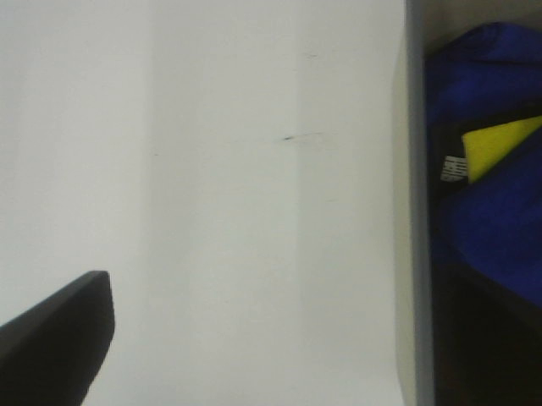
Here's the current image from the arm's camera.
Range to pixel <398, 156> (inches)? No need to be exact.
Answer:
Pixel <398, 156> sits about 16 inches away.
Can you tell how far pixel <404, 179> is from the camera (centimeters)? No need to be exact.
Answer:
The camera is 42 centimeters from pixel <404, 179>.
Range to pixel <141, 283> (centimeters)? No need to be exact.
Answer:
Close to 45 centimeters.
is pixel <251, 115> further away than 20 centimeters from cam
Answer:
Yes.
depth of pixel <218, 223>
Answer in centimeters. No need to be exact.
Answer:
That's 44 centimeters.
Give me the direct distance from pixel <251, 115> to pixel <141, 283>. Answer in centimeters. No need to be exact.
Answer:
roughly 21 centimeters
